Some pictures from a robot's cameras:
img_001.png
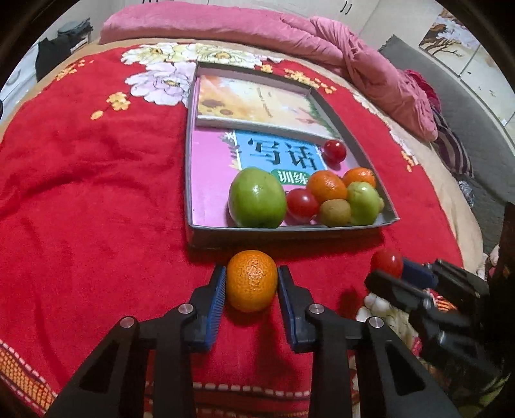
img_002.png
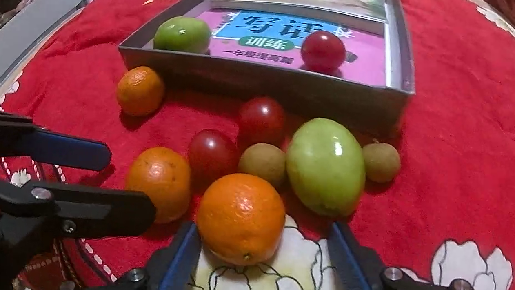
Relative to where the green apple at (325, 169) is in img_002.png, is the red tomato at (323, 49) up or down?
Up
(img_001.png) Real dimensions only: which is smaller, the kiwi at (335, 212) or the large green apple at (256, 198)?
The kiwi
